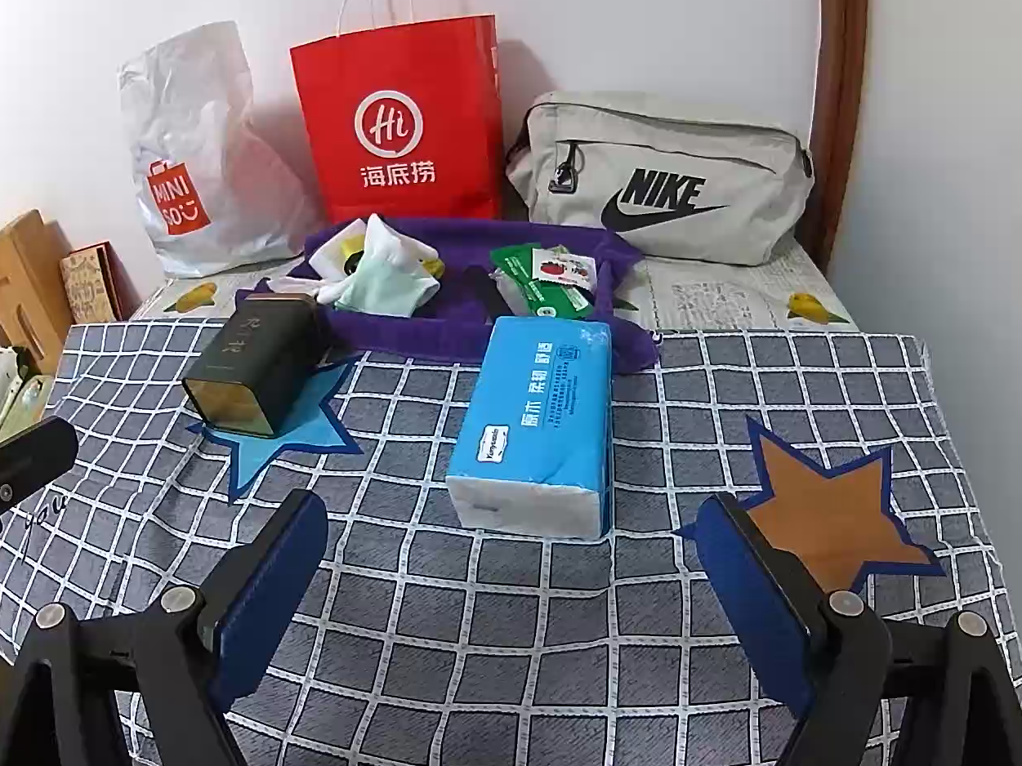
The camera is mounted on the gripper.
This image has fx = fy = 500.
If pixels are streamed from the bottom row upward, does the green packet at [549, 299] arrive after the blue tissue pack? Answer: yes
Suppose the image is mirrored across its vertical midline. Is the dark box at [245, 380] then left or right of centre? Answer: right
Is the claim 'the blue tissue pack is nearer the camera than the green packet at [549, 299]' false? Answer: no
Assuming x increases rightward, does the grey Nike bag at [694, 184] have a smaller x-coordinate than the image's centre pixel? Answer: no
